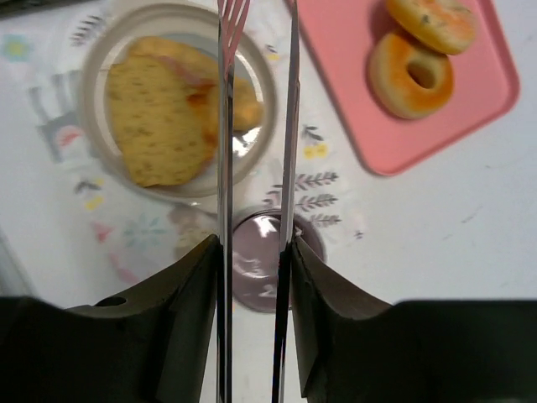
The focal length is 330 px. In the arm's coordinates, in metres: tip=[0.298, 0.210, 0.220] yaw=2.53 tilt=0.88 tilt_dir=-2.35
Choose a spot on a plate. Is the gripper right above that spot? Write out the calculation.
Plate: at (190, 24)
Spot straight below the gripper: (226, 217)
Offset right in the picture ~ -0.036 m
Offset up in the picture ~ 0.187 m
Picture right, in the arm's axes = (cos(yaw), sin(yaw)) = (cos(2.53), sin(2.53)) = (-0.819, 0.574)
Picture up, in the arm's axes = (-sin(yaw), cos(yaw)) = (-0.574, -0.819)
Move = offset right * picture right + offset up * picture up = -0.036 * (-0.819, 0.574) + 0.187 * (-0.574, -0.819) = (-0.078, -0.174) m
Goal = tip + move = (0.298, 0.210) + (-0.078, -0.174) = (0.220, 0.036) m
Distance to move = sqrt((-0.078)**2 + (-0.174)**2) = 0.191 m
Lined up (within 0.02 m)? 0.191 >= 0.02, so no
